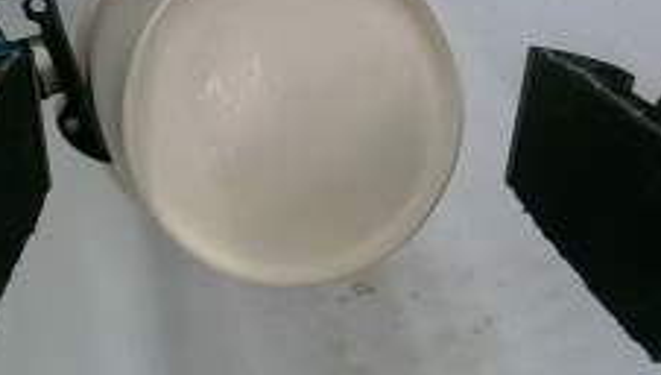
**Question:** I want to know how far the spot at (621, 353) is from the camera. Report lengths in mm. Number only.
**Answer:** 276

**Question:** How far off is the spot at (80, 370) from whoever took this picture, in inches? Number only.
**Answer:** 9.0

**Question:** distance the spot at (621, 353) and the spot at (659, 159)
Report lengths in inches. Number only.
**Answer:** 8.7

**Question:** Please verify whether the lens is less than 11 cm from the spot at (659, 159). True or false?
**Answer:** true

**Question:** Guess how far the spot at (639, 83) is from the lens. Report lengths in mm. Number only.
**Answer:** 368

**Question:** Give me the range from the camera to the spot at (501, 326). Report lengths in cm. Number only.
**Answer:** 27.2

